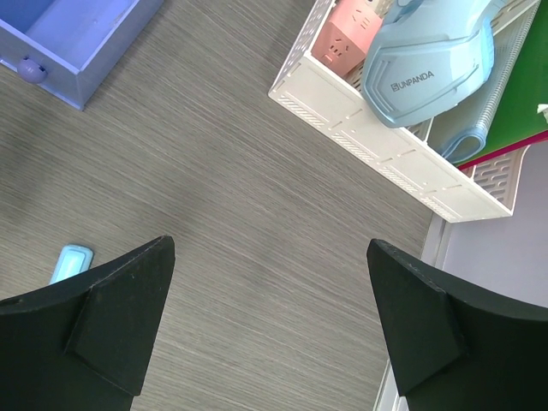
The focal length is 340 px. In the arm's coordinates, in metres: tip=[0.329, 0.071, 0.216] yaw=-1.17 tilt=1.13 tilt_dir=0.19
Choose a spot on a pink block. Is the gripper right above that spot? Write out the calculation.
Pink block: at (352, 35)
Going straight down, the gripper lands at: (188, 261)
Error right in the picture: about 0.152 m
Error up in the picture: about 0.251 m
Picture right, in the arm's axes = (cos(yaw), sin(yaw)) = (cos(-1.17), sin(-1.17)) = (0.390, -0.921)
Picture up, in the arm's axes = (-sin(yaw), cos(yaw)) = (0.921, 0.390)
Move = error right * picture right + error up * picture up = 0.152 * (0.390, -0.921) + 0.251 * (0.921, 0.390) = (0.290, -0.042) m
New position = tip + move = (0.329, 0.071) + (0.290, -0.042) = (0.619, 0.029) m
Distance to move = sqrt(0.290^2 + (-0.042)^2) = 0.293 m
Lined up (within 0.02 m)? 0.293 >= 0.02, so no
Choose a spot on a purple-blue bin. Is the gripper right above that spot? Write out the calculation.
Purple-blue bin: at (78, 35)
Going straight down, the gripper lands at: (188, 261)
Error right in the picture: about -0.117 m
Error up in the picture: about 0.205 m
Picture right, in the arm's axes = (cos(yaw), sin(yaw)) = (cos(-1.17), sin(-1.17)) = (0.390, -0.921)
Picture up, in the arm's axes = (-sin(yaw), cos(yaw)) = (0.921, 0.390)
Move = error right * picture right + error up * picture up = -0.117 * (0.390, -0.921) + 0.205 * (0.921, 0.390) = (0.143, 0.188) m
New position = tip + move = (0.329, 0.071) + (0.143, 0.188) = (0.472, 0.259) m
Distance to move = sqrt(0.143^2 + 0.188^2) = 0.236 m
Lined up (within 0.02 m)? 0.236 >= 0.02, so no
